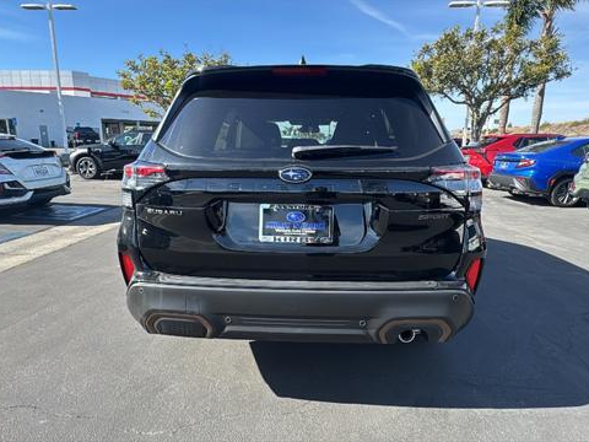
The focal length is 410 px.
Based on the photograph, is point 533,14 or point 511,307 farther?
point 533,14

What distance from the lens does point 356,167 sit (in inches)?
80.9

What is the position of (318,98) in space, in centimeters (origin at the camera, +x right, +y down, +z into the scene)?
(14, -71, 239)

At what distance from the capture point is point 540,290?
412 centimetres

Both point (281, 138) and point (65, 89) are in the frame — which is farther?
point (65, 89)

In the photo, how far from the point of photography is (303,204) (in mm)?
2068

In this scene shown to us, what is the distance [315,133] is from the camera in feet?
7.90

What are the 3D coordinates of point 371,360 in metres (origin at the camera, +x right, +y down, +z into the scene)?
(0.54, 0.97, 2.86)

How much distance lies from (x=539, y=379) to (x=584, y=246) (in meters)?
4.26

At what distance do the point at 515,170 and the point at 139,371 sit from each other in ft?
30.8

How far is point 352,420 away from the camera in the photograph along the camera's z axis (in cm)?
228

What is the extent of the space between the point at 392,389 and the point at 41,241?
5573mm

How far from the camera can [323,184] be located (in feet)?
6.72

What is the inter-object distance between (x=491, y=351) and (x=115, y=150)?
14220 mm

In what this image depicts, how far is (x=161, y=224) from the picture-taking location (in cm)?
214

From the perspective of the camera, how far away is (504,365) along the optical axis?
2782 millimetres

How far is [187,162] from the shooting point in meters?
2.12

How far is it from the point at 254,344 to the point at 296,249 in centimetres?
133

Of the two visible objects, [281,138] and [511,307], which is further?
[511,307]

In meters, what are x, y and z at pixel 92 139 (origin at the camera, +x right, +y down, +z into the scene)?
(-16.87, -6.83, 34.63)

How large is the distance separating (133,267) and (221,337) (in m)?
0.62

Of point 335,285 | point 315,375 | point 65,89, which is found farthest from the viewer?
point 65,89

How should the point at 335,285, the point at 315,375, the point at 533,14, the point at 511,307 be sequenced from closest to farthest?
the point at 335,285
the point at 315,375
the point at 511,307
the point at 533,14
